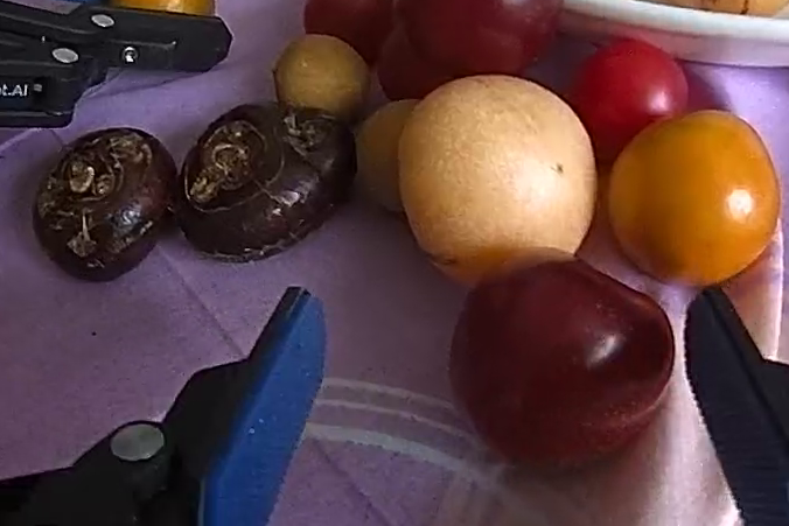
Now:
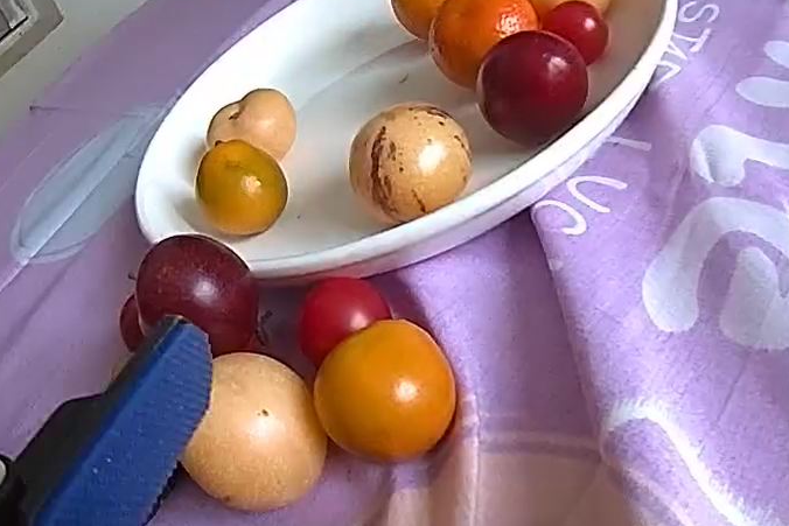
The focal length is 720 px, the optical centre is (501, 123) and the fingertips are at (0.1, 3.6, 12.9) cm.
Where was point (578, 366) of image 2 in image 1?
out of view
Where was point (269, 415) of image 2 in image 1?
[562, 173]
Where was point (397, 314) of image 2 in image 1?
[718, 112]
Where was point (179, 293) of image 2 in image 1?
out of view
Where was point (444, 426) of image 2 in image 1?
[750, 259]
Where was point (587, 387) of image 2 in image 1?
out of view
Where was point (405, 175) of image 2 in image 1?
out of view
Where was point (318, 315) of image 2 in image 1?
[609, 77]
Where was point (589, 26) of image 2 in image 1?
out of view
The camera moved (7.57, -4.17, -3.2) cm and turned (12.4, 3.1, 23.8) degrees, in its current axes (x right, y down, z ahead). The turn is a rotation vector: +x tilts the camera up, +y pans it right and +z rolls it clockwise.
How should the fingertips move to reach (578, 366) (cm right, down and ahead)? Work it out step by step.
Same point in image 1: out of view, so can't triangulate
Estimated depth ≈ 17.8 cm
Right of the camera ≈ 2.0 cm
Down from the camera ≈ 6.3 cm
Offset = (right, down, depth) − fingertips = (2.0, 6.3, 17.8) − (0.1, 3.6, 12.9) = (1.9, 2.7, 4.9) cm
Between the fingers? no
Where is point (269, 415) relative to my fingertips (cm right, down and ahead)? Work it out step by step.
Same point in image 1: (562, 173)
Lens distortion: too large to triangulate
Estimated depth ≈ 17.2 cm
Right of the camera ≈ -6.2 cm
Down from the camera ≈ 7.7 cm
Offset = (right, down, depth) − fingertips = (-6.2, 7.7, 17.2) − (0.1, 3.6, 12.9) = (-6.3, 4.1, 4.3) cm
Between the fingers? no
